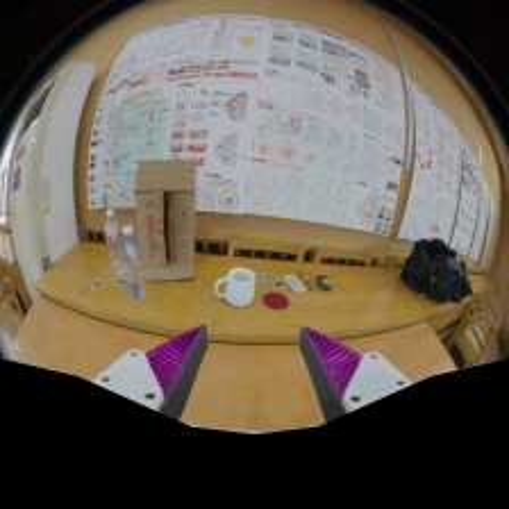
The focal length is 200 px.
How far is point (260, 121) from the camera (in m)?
0.683
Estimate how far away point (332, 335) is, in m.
0.537
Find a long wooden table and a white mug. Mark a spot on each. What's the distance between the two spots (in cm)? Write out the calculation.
Long wooden table: pixel (251, 319), depth ≈ 55.5 cm
White mug: pixel (237, 287), depth ≈ 55.7 cm
Gap across the image ≈ 10.2 cm
Depth gap = 55.7 − 55.5 = 0.2 cm
Total distance = √(gap across the image² + depth gap²) = √(10.2² + 0.2²) = 10.2 cm
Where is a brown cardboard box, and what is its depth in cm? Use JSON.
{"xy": [164, 217], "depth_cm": 68.3}
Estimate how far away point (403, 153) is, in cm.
74.3
